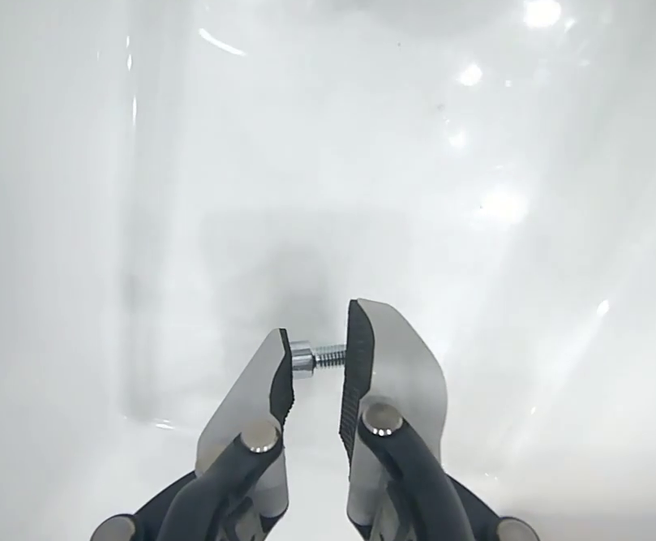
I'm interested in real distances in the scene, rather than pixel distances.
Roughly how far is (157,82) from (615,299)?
0.166 metres

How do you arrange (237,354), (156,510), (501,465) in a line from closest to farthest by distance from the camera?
(156,510) → (237,354) → (501,465)

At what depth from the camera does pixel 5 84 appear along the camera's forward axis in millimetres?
107

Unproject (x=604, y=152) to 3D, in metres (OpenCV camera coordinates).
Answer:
(0.086, -0.037, 0.123)

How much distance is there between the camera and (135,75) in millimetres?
109

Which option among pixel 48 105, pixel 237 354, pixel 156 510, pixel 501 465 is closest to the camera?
pixel 156 510

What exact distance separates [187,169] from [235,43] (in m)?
0.037

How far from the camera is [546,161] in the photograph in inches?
4.87

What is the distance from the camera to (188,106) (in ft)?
0.371

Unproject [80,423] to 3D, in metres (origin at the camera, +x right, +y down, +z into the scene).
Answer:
(-0.096, 0.059, 0.145)

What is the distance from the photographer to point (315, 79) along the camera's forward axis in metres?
0.112

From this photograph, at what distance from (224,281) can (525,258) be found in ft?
0.338

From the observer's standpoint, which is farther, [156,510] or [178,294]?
[178,294]

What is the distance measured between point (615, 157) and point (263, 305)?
4.88 inches

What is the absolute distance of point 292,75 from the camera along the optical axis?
0.367ft

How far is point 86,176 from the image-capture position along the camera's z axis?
0.118 m

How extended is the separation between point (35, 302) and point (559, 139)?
0.176 m

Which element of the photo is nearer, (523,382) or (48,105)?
(48,105)

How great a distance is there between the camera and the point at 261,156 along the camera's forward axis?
119 millimetres

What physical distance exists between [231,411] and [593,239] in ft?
0.423

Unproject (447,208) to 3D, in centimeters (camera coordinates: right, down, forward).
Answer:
(3.7, -1.9, 12.7)

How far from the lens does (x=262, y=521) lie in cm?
7.9

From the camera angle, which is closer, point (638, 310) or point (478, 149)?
point (478, 149)
